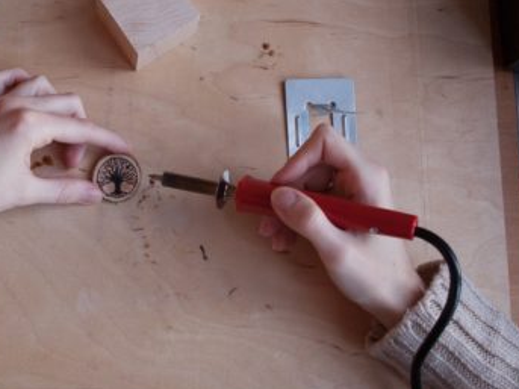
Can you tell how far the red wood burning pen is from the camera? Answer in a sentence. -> The camera depth at the red wood burning pen is 66 centimeters.
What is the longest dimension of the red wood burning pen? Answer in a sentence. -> Based on the photo, the length of the red wood burning pen is estimated at 18 centimeters.
